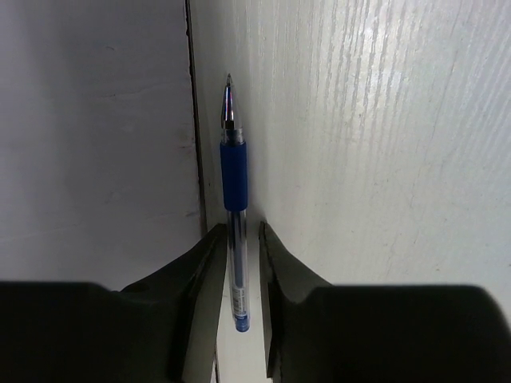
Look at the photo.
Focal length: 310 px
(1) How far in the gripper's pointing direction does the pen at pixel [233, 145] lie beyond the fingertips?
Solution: 9mm.
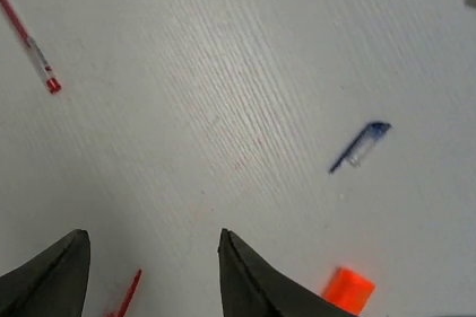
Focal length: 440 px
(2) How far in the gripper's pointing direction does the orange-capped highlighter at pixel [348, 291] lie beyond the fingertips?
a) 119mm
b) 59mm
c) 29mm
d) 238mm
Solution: b
